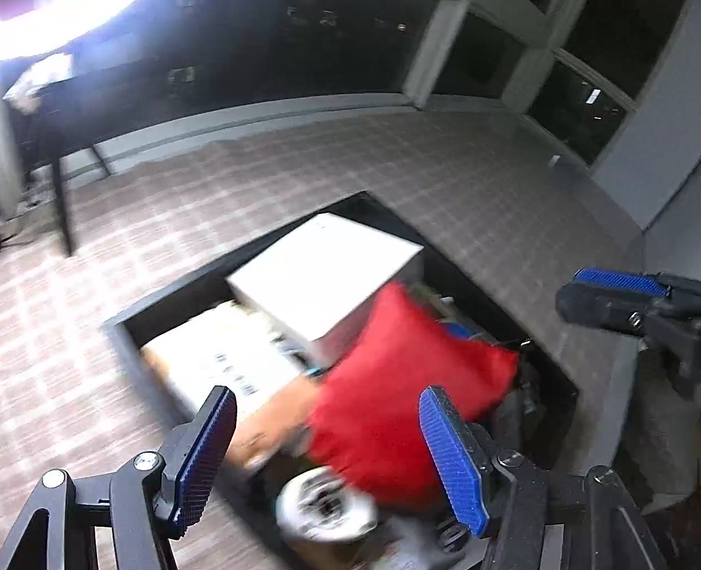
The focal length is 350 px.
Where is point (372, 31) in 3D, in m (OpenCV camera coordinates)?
(0.050, -0.485, 0.532)

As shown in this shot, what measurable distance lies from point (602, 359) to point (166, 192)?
63.6cm

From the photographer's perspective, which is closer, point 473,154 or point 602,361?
point 602,361

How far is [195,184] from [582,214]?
85.3cm

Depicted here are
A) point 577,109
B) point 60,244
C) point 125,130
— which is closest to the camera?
point 60,244

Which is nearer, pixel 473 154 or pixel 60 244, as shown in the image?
pixel 60 244

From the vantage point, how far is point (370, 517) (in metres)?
0.164

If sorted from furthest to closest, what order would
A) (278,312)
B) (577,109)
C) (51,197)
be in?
(577,109), (51,197), (278,312)

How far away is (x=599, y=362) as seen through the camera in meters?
0.407

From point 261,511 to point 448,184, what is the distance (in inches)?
20.75

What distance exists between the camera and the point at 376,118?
631 mm

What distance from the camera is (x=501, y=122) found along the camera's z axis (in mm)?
958

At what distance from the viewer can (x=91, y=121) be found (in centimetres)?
31.6

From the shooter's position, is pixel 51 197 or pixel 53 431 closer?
pixel 53 431

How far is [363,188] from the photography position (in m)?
0.459

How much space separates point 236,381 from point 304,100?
0.532 m

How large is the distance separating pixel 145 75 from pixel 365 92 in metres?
0.460

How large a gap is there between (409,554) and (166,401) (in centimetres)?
18.0

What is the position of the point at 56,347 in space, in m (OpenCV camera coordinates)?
(-0.247, 0.050, 0.211)

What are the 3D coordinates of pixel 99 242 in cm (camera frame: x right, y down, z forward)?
(-25.5, -4.7, 28.5)

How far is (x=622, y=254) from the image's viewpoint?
69.4 centimetres

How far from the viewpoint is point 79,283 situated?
25.2cm

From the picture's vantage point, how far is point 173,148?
0.402m
